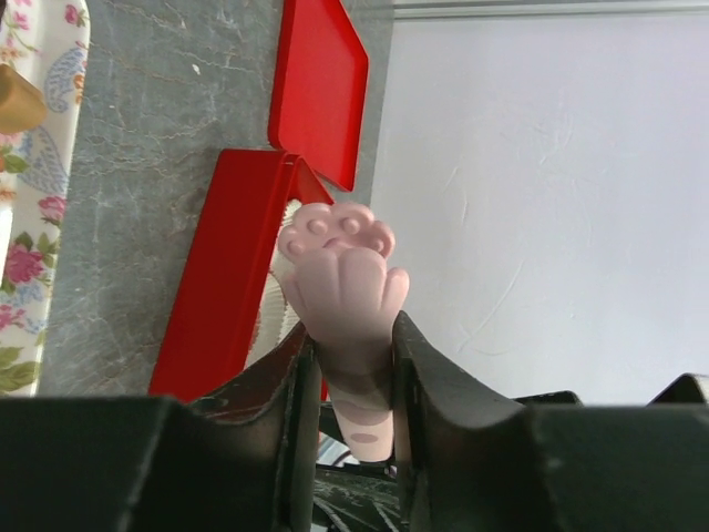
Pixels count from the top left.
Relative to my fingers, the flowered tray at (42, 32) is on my left.
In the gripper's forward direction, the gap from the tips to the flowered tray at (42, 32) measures 123 mm.
